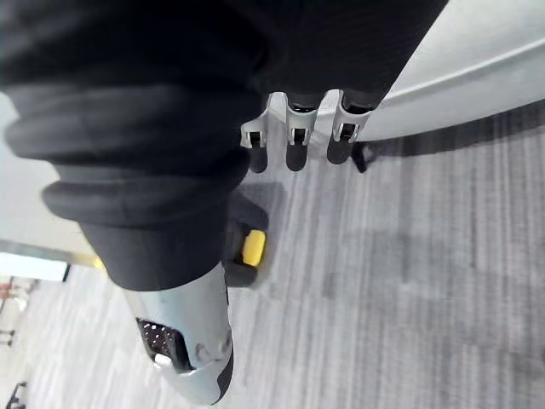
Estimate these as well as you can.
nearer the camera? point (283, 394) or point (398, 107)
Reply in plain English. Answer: Between point (283, 394) and point (398, 107), the one that comes first in depth is point (398, 107).
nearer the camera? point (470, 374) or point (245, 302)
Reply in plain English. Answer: Between point (470, 374) and point (245, 302), the one that comes first in depth is point (470, 374).
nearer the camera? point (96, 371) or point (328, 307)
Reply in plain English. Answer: Between point (96, 371) and point (328, 307), the one that comes first in depth is point (328, 307).
